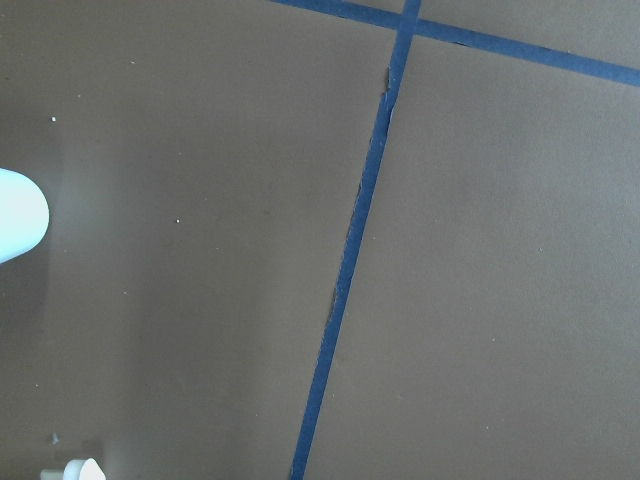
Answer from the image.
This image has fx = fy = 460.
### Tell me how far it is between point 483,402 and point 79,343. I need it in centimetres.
28.6 centimetres.

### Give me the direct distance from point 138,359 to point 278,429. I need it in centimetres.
11.0 centimetres.

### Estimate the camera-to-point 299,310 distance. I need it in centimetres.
31.8 centimetres.

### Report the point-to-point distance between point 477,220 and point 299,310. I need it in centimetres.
13.4 centimetres.

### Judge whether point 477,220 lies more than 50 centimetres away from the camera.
No.

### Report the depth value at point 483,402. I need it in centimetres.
32.3 centimetres.

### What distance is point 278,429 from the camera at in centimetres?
32.8 centimetres.

